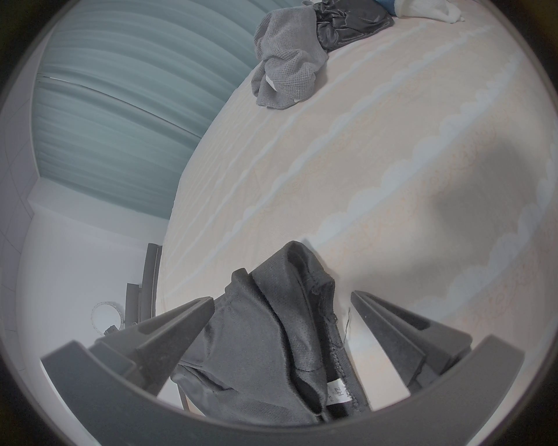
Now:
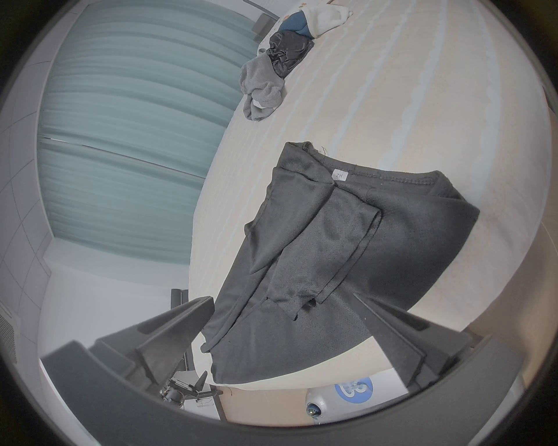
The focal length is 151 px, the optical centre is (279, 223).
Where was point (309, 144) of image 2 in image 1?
[331, 280]
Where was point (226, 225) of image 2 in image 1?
[194, 248]
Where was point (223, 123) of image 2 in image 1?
[235, 80]
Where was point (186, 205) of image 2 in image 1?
[176, 162]
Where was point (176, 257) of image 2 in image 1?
[158, 211]
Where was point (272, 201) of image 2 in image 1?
[239, 320]
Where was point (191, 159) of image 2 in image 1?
[189, 114]
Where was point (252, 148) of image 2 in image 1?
[244, 156]
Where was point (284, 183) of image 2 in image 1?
[259, 320]
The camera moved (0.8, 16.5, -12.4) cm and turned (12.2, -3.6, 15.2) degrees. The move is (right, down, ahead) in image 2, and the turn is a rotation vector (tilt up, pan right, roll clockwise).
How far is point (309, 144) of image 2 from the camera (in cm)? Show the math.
Match in image 1: (331, 280)
Lens distortion: too large to triangulate
Estimated depth ~ 20.8 cm
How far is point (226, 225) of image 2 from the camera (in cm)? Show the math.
Match in image 1: (194, 248)
Lens distortion: too large to triangulate
Estimated depth ~ 42.8 cm
